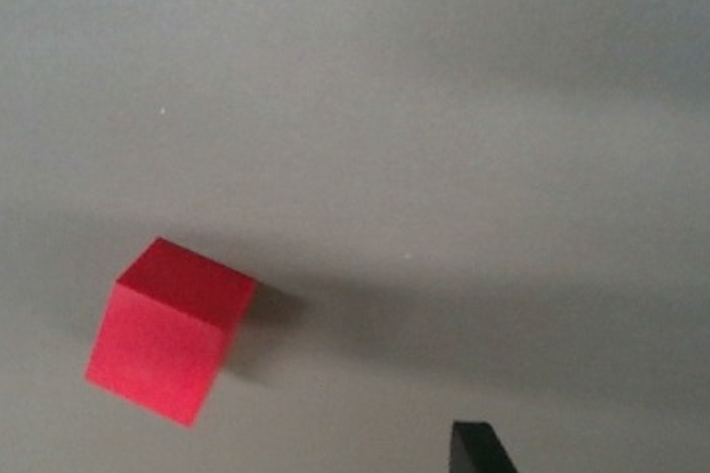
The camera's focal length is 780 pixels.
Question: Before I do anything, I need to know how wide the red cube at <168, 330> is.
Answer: 3.9 centimeters

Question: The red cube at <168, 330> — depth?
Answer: 22.2 centimeters

